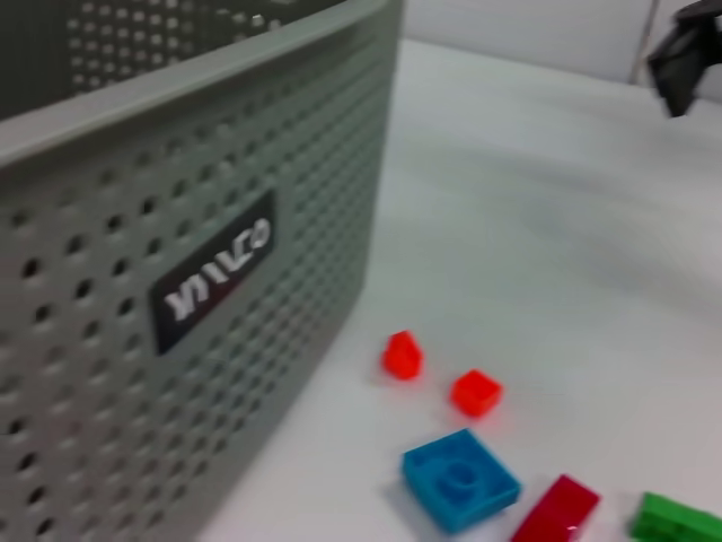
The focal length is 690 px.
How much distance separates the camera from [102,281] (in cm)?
14.1

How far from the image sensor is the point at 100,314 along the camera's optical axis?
143mm

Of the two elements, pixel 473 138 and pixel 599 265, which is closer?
pixel 599 265

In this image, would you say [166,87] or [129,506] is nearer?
[166,87]

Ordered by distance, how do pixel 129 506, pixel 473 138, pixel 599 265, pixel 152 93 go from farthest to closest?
pixel 473 138 > pixel 599 265 > pixel 129 506 > pixel 152 93

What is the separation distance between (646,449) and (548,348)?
68 millimetres

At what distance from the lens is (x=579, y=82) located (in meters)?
0.742

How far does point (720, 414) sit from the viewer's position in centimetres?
30.9

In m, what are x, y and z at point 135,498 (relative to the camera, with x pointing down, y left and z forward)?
(0.057, 0.055, 0.176)

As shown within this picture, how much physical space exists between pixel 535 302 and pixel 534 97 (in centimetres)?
37.2

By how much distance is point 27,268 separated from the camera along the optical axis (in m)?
0.122

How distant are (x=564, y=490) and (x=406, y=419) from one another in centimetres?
6.9

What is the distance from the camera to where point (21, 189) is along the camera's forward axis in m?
0.115

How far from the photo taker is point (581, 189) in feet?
1.658

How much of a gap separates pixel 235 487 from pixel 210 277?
0.102 metres

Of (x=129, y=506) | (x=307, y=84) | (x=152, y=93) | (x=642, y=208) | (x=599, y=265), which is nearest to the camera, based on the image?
(x=152, y=93)

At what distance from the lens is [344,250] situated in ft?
0.933

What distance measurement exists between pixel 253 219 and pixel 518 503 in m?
0.149

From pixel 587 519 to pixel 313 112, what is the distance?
168 millimetres

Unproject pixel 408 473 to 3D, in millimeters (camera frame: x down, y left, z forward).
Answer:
(72, -20, 252)

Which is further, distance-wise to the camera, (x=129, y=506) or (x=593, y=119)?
(x=593, y=119)

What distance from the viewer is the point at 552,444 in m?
0.284

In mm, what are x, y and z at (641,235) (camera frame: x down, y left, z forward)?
(-26, -187, 451)
